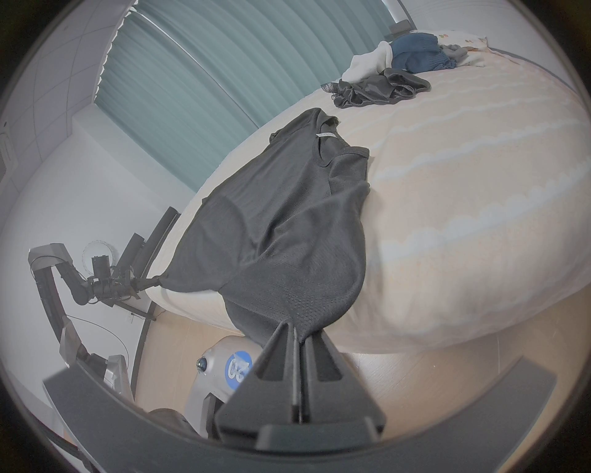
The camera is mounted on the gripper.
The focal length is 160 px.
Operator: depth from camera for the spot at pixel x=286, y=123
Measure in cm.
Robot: 60.8
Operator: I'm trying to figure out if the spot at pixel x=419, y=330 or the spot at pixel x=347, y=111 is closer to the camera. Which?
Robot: spot at pixel x=419, y=330
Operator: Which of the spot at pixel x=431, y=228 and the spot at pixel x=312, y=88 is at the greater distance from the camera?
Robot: spot at pixel x=312, y=88
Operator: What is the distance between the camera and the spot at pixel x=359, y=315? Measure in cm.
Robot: 11.1
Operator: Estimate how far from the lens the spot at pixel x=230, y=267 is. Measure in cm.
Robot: 20.5
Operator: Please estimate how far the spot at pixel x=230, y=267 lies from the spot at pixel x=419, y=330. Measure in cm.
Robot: 21.7
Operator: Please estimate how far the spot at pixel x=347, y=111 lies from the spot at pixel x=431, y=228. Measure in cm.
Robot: 36.2
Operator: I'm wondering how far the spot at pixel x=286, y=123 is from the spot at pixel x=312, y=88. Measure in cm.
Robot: 102.0
